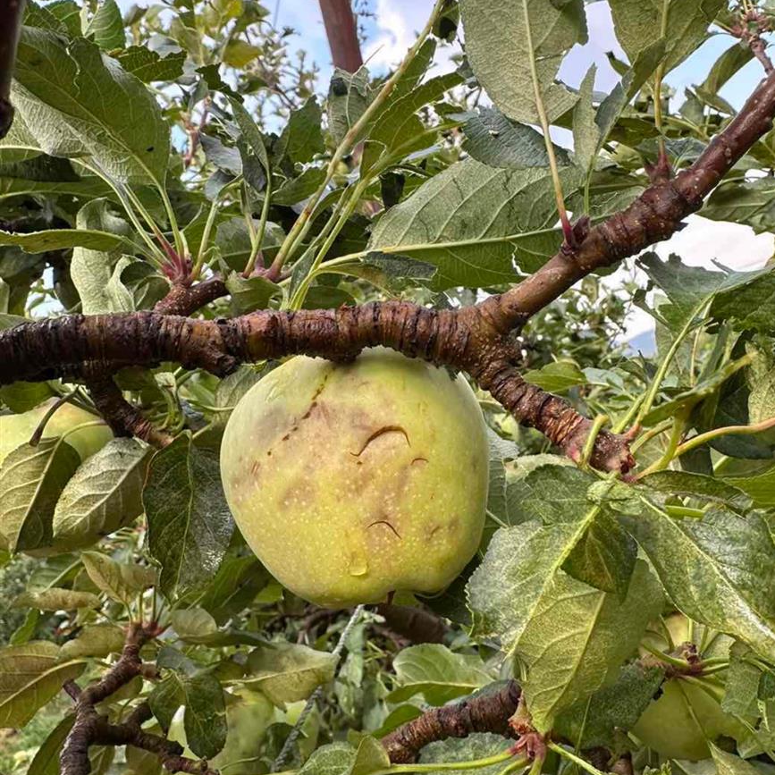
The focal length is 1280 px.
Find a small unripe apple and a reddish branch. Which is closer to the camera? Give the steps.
Small unripe apple: at (359, 476), depth: about 32.5 cm
Reddish branch: at (113, 731), depth: about 41.2 cm
Compare the depths: 32.5 < 41.2
Answer: small unripe apple
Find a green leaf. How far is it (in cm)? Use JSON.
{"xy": [563, 602], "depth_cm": 28.5}
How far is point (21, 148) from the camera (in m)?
0.41
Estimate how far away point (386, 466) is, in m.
0.33
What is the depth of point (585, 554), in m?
0.27
